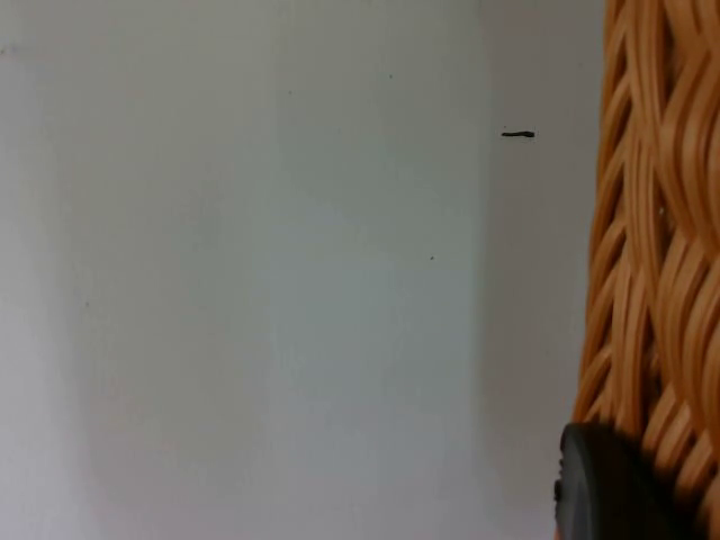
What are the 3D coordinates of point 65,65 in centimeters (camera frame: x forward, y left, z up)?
(20.2, 8.7, 6.3)

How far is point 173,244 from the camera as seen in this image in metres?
0.226

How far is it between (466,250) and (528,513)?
136 millimetres

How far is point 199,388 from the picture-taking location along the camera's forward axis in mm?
243

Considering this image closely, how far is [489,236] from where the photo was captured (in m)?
0.270

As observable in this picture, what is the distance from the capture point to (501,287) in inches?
11.00

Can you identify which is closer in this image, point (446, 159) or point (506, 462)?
point (446, 159)

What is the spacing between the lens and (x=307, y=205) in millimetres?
240

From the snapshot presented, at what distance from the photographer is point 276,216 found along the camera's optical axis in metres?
0.237

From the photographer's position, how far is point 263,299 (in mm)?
243

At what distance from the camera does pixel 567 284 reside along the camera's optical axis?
0.292 meters

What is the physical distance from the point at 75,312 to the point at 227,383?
0.185 ft

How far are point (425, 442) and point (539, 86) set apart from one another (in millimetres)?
150

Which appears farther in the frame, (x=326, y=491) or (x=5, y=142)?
(x=326, y=491)

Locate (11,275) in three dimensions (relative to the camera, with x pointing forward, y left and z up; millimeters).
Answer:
(212, 107, 2)

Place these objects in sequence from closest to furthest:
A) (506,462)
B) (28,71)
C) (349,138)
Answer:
(28,71)
(349,138)
(506,462)

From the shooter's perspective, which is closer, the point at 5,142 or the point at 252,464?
the point at 5,142

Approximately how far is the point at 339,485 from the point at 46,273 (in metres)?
0.138

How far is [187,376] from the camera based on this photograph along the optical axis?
0.240m

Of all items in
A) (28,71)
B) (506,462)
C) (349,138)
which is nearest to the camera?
(28,71)

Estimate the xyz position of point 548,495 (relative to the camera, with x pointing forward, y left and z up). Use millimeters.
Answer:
(319, -84, -98)

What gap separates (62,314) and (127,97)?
7.1 cm
